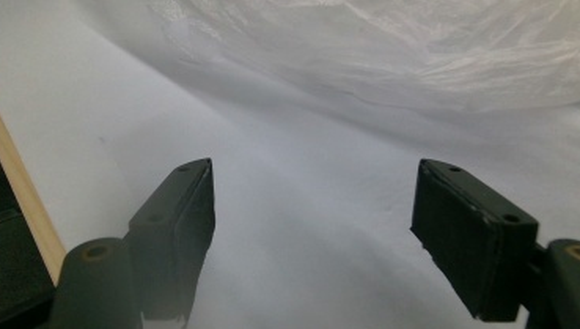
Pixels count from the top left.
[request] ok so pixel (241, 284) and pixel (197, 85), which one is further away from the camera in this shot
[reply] Looks like pixel (197, 85).
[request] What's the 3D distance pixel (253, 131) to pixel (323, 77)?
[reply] 2.0 inches or so.
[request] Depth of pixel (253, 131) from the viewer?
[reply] It's about 6.6 inches away.
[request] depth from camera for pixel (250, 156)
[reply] Around 6.3 inches.
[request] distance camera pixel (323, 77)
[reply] 7.3 inches from the camera.
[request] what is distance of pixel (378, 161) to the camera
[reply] Approximately 6.0 inches.
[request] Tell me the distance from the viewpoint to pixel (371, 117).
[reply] Around 6.6 inches.
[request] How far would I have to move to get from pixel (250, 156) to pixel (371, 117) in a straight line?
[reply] 2.4 inches
